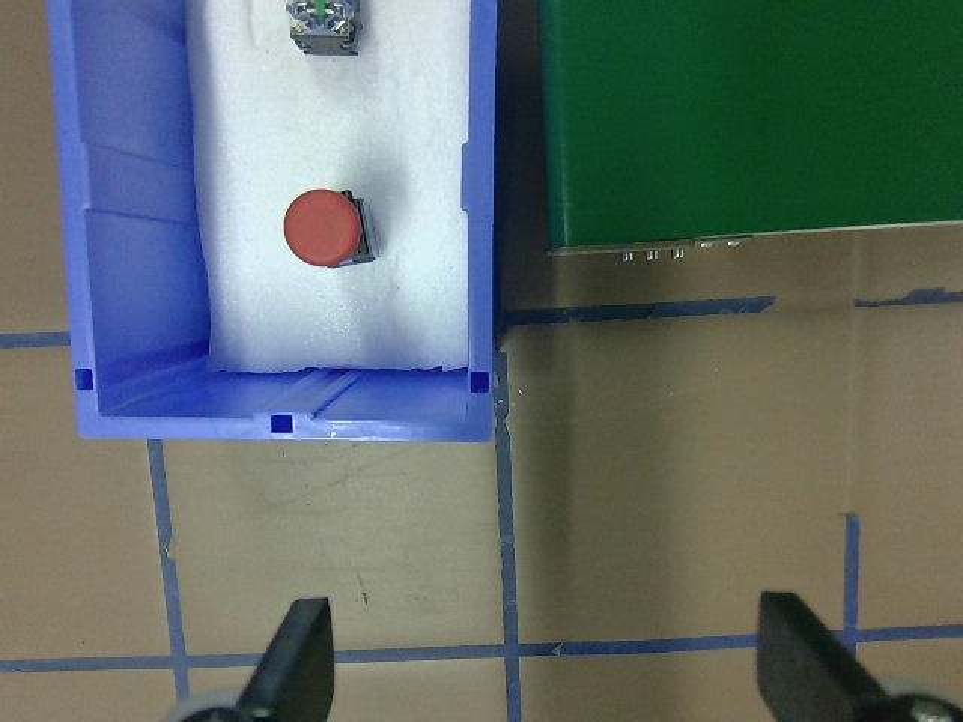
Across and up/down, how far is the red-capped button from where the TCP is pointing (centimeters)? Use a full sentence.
The alignment correction needed for the red-capped button in the gripper frame is 10 centimetres to the left and 11 centimetres up.
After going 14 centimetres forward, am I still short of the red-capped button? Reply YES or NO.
YES.
